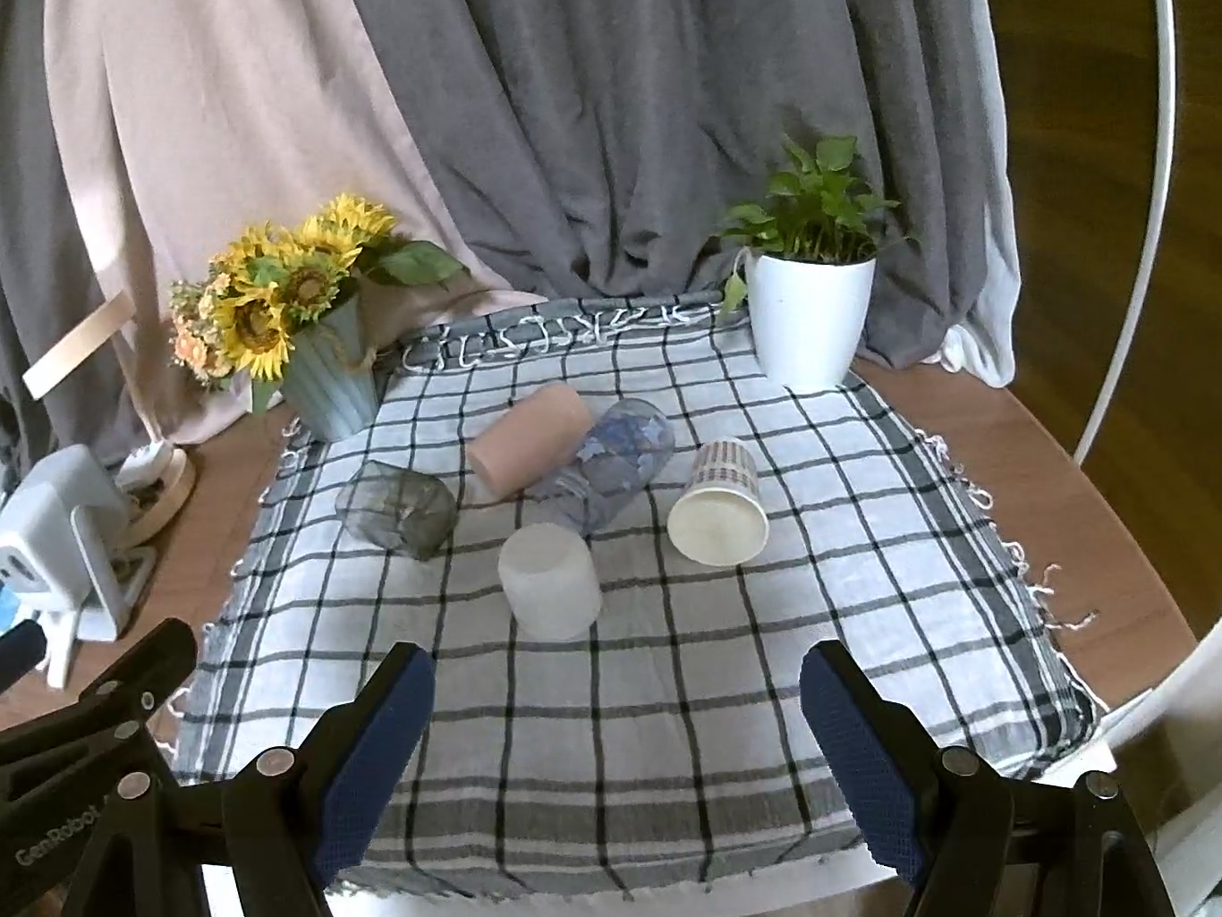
so where's the potted plant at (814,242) relative to the camera? x, y, z please, in mm, axes x right, y down, z forward. Answer: (203, -264, 495)
